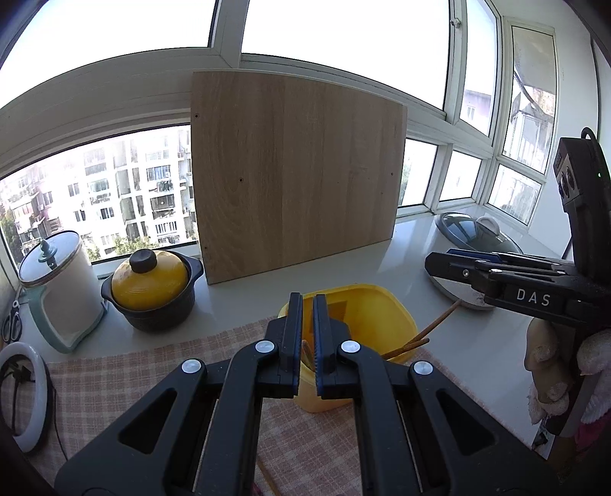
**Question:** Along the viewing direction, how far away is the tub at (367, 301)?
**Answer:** About 296 mm

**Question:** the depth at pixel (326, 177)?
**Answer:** About 503 mm

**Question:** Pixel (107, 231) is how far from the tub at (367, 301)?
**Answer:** About 563 mm

